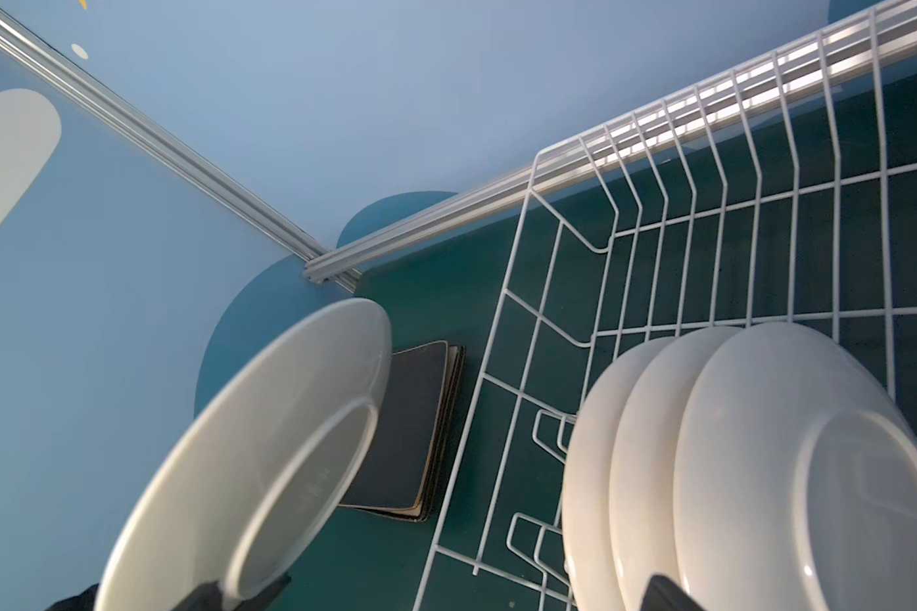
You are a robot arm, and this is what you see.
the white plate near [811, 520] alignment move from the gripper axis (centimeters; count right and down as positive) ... 16, 5
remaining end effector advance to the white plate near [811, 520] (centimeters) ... 7
